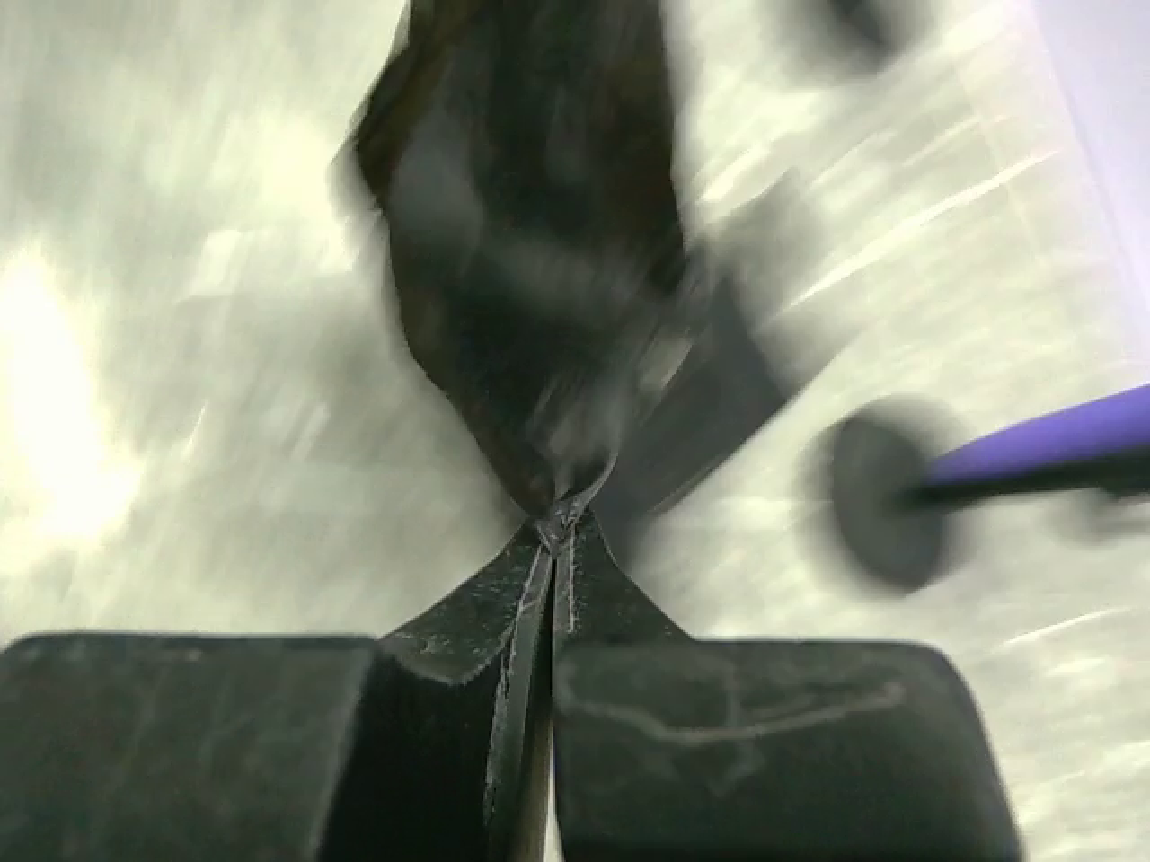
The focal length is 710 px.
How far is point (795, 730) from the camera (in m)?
0.031
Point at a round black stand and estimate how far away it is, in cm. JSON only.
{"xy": [901, 543], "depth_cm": 43.4}
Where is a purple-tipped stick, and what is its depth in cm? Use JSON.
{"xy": [1104, 426], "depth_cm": 32.5}
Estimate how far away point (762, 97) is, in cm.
47.5
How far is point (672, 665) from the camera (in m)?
0.033
